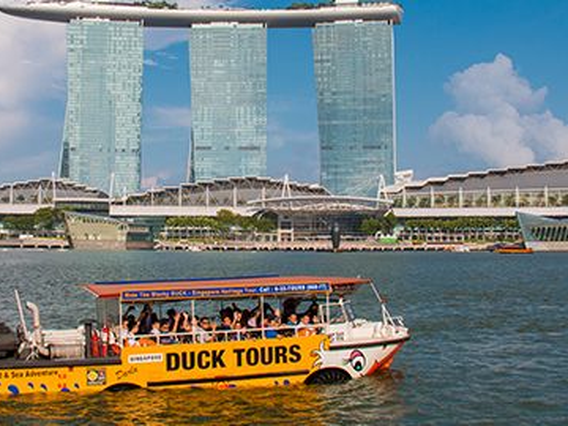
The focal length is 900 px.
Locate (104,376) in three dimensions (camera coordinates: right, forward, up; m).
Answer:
(-4.18, 20.78, -3.82)

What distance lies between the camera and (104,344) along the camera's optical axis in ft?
72.1

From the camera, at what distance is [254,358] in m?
21.9

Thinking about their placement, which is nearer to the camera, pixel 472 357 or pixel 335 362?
pixel 335 362

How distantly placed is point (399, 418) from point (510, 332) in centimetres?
1478

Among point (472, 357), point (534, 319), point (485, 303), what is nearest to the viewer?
point (472, 357)

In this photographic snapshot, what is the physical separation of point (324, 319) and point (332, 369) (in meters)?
1.59

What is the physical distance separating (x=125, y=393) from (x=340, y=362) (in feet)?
18.0

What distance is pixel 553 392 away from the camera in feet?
74.0

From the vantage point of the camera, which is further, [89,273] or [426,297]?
[89,273]

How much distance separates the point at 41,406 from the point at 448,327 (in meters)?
18.9

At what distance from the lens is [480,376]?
24.5 meters

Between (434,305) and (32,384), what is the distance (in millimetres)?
26554

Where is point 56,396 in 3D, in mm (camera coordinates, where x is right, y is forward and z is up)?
(-5260, 20476, -4243)

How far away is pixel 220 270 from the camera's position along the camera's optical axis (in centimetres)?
7664

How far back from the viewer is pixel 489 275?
7072 centimetres

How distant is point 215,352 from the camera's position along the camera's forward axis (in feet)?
70.7

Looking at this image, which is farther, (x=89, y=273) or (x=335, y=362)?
(x=89, y=273)

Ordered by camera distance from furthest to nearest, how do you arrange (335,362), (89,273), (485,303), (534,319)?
1. (89,273)
2. (485,303)
3. (534,319)
4. (335,362)

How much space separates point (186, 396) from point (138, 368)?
4.37ft

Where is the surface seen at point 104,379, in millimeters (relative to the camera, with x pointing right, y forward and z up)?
(-4182, 20777, -3889)

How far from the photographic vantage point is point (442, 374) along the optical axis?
24.7m

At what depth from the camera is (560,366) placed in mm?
26126
